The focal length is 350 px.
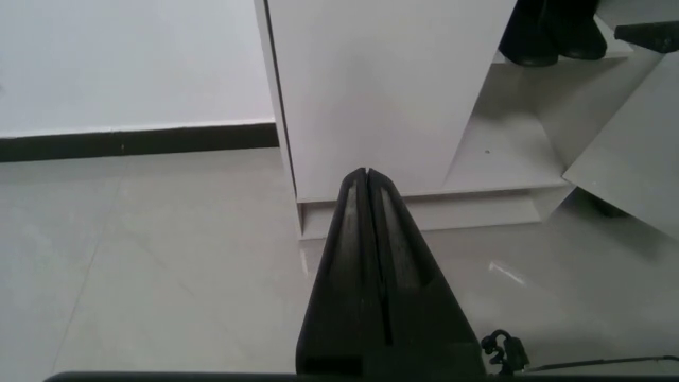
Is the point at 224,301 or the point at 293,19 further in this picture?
the point at 224,301

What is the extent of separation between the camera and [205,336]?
0.490 m

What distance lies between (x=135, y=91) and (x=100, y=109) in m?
0.078

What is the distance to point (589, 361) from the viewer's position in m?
0.491

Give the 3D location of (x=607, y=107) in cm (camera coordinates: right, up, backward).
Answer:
(33.4, 10.7, -41.9)

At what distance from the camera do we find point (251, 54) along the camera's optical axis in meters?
0.540

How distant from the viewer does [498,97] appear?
59.1cm

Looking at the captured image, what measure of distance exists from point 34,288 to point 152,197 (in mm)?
211

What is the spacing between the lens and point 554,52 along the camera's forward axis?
37.7 cm

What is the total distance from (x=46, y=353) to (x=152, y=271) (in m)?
0.163

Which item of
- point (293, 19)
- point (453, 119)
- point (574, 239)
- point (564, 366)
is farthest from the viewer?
point (574, 239)

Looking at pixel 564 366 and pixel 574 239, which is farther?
pixel 574 239

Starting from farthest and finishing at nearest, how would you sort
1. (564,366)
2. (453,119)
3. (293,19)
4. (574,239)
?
(574,239)
(564,366)
(453,119)
(293,19)

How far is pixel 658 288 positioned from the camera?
0.549 metres

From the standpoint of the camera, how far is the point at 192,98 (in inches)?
23.20

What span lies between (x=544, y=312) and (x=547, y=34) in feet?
1.294

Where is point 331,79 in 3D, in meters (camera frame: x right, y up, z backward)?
(-0.004, 0.110, -0.329)

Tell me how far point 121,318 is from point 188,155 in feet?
1.009

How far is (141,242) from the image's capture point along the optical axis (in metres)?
0.570

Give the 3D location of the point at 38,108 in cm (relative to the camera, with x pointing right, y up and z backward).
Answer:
(-49.7, 14.4, -57.9)

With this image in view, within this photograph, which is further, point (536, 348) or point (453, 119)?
point (536, 348)

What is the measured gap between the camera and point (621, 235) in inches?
23.67

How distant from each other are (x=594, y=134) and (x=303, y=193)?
1.268ft
